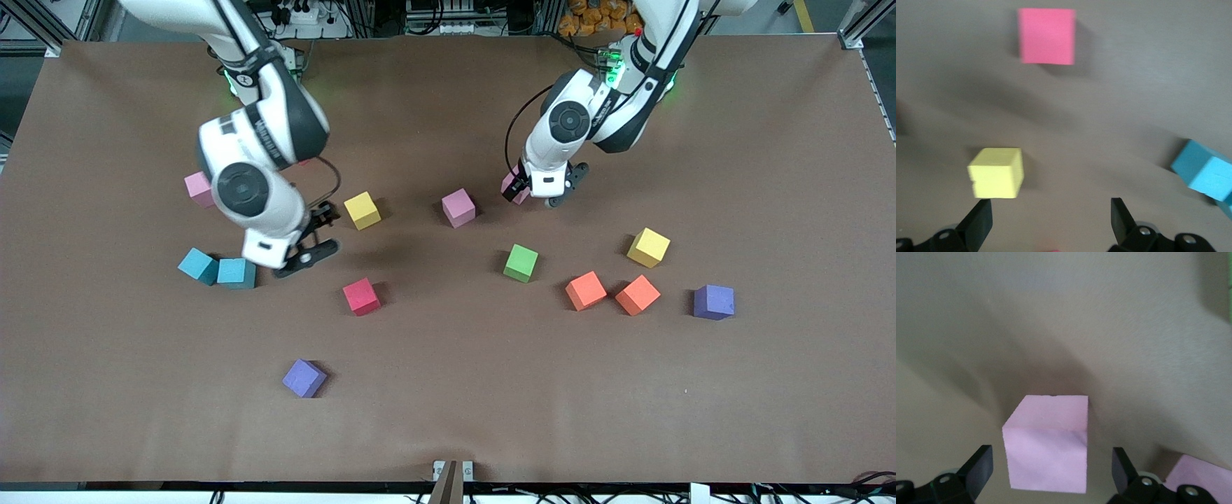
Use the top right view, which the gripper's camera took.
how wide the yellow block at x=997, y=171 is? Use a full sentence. In reality, the yellow block at x=997, y=171 is 9.0 centimeters wide.
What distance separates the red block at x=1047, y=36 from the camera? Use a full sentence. The red block at x=1047, y=36 has a depth from the camera of 23.2 centimeters.
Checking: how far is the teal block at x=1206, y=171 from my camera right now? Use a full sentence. The camera is separated from the teal block at x=1206, y=171 by 29.3 centimeters.
